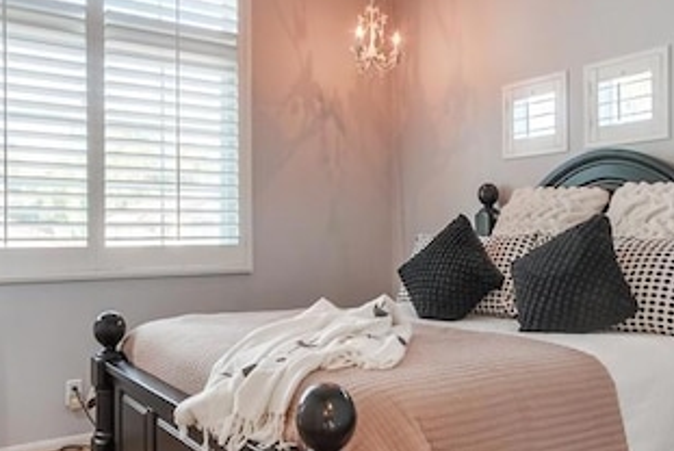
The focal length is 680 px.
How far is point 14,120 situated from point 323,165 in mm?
1737

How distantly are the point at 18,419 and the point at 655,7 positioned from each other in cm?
347

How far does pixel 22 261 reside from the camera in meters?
3.22

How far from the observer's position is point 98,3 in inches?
135

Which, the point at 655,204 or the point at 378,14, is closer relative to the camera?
the point at 655,204

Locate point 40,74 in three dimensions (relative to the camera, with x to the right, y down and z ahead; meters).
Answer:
(-1.40, -0.71, 3.26)

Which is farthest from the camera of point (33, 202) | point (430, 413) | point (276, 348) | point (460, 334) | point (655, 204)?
point (33, 202)

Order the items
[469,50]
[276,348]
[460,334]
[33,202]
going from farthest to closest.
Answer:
[469,50], [33,202], [460,334], [276,348]

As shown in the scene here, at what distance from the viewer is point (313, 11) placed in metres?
4.15

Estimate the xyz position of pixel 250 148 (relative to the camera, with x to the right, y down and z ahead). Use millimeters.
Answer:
(-489, -437, 3889)

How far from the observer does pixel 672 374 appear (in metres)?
1.93

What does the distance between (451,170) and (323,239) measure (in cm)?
89

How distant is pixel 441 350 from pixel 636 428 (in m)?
0.55

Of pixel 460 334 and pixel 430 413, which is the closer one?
pixel 430 413

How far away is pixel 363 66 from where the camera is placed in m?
4.17

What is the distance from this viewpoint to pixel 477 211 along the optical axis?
3801 mm

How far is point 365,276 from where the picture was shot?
14.3ft

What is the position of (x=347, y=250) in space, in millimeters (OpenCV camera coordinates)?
(74, 159, 4283)

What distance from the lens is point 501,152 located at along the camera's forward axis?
372 cm

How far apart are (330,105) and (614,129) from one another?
68.6 inches

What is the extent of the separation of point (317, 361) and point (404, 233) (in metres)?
2.88

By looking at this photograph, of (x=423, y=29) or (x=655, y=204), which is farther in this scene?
(x=423, y=29)

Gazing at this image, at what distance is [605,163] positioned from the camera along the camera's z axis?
10.1 ft
